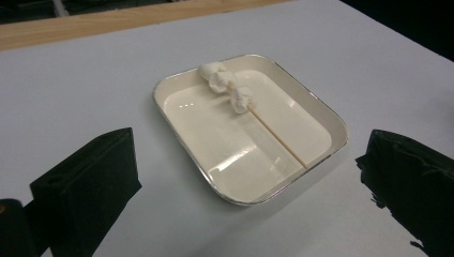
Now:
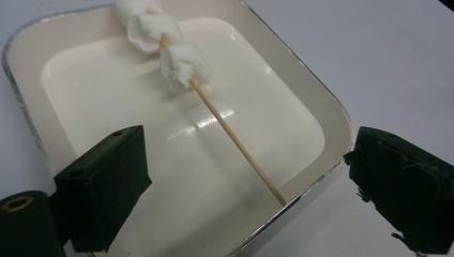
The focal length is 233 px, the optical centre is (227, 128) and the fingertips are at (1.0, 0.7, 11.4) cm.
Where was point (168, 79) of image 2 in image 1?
[234, 106]
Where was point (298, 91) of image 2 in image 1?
[311, 111]
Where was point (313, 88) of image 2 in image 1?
[320, 108]
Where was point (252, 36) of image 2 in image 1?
[277, 79]
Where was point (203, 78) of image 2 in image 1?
[253, 104]
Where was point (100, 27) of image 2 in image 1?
[190, 80]
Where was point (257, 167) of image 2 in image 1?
[291, 150]
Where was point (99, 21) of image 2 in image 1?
[190, 77]
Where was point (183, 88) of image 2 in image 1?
[244, 110]
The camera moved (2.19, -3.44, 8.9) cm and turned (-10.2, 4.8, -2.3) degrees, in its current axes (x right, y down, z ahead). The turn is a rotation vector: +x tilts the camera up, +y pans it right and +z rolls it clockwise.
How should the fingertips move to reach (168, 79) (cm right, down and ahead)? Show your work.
In image 1: (234, 106)
Lens distortion: small
Corrected for the turn = (234, 106) rotated by (10.2, -4.8, 2.3) degrees = (216, 63)
Shift in x = 216 - 168 = 48 px
Pixels from centre = 216 - 227 = -11 px
Depth = (focal length * move right - pixels from centre * move ahead) / shift = (233 * 2.19 - (-11) * 8.9) / 48 = (510.27 - (-97.9)) / 48 = 608.17 / 48 = 12.7 cm
Right of the camera = (x - centre x) * depth / focal length = (168 - 227) * 12.7 / 233 = -3.2 cm
Down from the camera = (y - centre y) * depth / focal length = (79 - 128) * 12.7 / 233 = -2.7 cm
From the fingertips = (right, down, depth) - fingertips = (-3.2, -2.7, 12.7) - (1.0, 0.7, 11.4) = (-4.2, -3.4, 1.3) cm
If I closed now, would that point be between the fingertips? no
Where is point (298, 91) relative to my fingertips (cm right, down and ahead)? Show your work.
In image 1: (311, 111)
Lens distortion: small
Corrected for the turn = (311, 111) rotated by (10.2, -4.8, 2.3) degrees = (293, 72)
Shift in y = 72 - 91 = -19 px
Pixels from centre = 72 - 128 = -56 px
Depth = (focal length * move down - pixels from centre * move ahead) / shift = (233 * (-3.44) - (-56) * 8.9) / (-19) = (-801.52 - (-498.4)) / (-19) = -303.12 / (-19) = 16.0 cm
Right of the camera = (x - centre x) * depth / focal length = (298 - 227) * 16.0 / 233 = 4.9 cm
Down from the camera = (y - centre y) * depth / focal length = (91 - 128) * 16.0 / 233 = -2.5 cm
From the fingertips = (right, down, depth) - fingertips = (4.9, -2.5, 16.0) - (1.0, 0.7, 11.4) = (3.9, -3.2, 4.6) cm
If I closed now, would that point be between the fingertips? no
